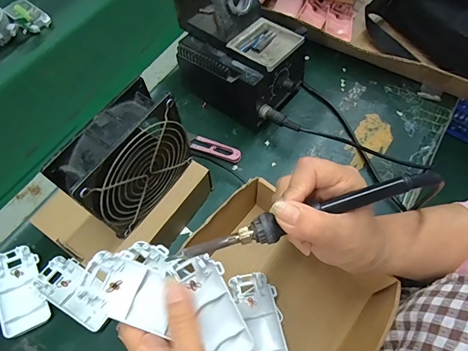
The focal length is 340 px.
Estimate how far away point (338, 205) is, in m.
0.242
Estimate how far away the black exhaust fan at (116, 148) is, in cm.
33.2
